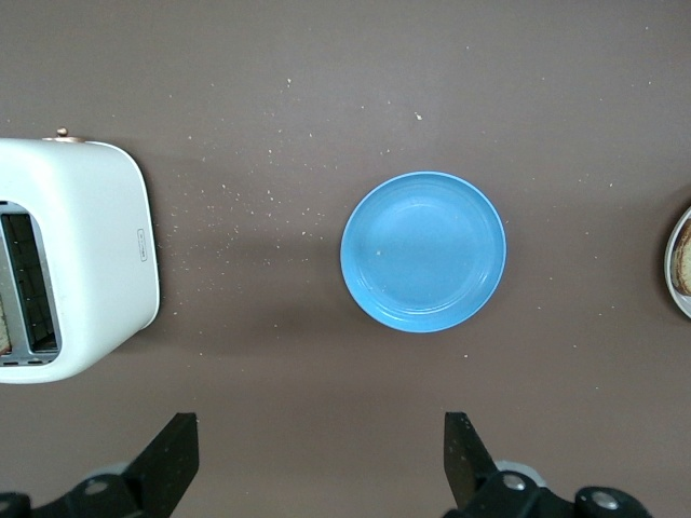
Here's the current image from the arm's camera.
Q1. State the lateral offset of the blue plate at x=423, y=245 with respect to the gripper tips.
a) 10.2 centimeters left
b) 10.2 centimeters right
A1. b) 10.2 centimeters right

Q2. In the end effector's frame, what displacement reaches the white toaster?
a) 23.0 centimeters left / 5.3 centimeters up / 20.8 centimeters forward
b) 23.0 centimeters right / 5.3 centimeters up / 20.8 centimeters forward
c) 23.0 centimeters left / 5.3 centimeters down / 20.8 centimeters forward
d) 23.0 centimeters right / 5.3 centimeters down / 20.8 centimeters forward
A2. a) 23.0 centimeters left / 5.3 centimeters up / 20.8 centimeters forward

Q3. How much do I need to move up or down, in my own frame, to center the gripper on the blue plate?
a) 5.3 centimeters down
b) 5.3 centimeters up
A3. b) 5.3 centimeters up

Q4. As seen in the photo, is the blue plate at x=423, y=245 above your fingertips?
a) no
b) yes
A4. b) yes

